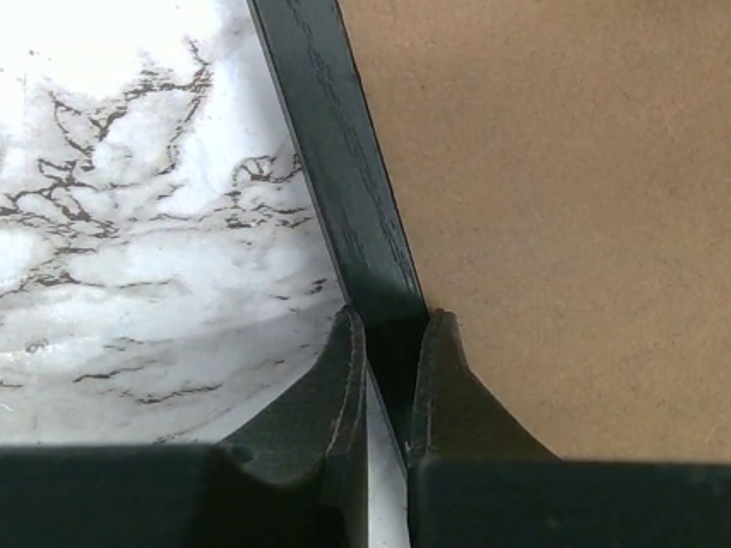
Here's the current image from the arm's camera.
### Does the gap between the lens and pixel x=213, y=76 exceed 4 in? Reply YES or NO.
YES.

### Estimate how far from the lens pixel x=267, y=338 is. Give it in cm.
Approximately 15.6 cm.

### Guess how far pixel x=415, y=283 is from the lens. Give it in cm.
Roughly 14.7 cm from the viewpoint.

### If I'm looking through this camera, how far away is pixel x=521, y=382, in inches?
Roughly 6.6 in from the viewpoint.

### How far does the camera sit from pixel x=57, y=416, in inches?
Somewhere near 6.0 in.

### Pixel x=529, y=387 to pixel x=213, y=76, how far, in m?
Looks like 0.105 m.

